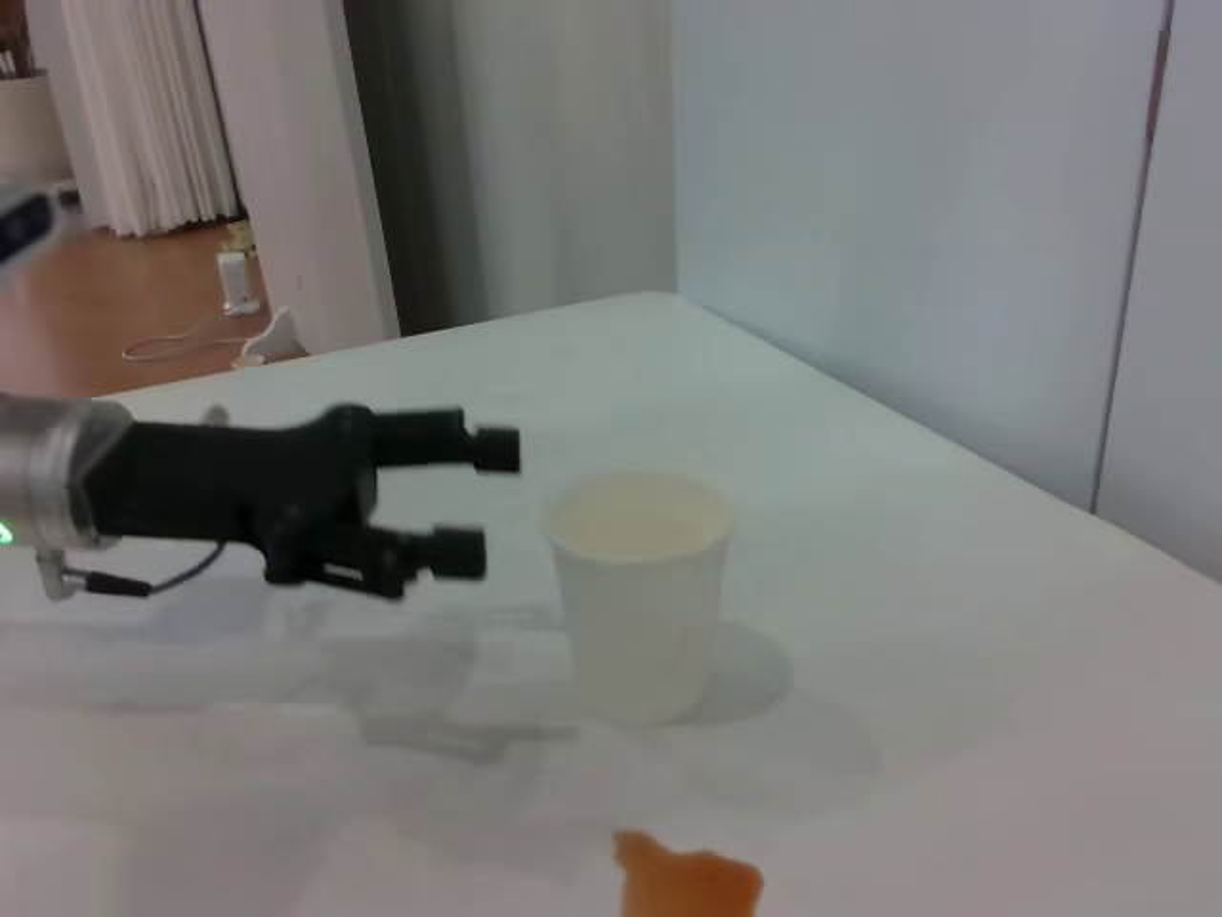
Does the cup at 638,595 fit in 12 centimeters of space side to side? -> yes
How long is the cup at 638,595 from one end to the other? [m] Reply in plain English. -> The overall length of the cup at 638,595 works out to 0.100 meters.
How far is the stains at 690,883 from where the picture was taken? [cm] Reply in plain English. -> The camera sees the stains at 690,883 at a depth of 38.0 centimeters.
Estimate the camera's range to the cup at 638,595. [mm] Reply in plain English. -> Looking through the camera, the cup at 638,595 is about 413 millimeters away.
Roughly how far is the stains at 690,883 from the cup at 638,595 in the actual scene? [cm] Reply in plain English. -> Between the stains at 690,883 and the cup at 638,595, the distance is 9.7 centimeters.
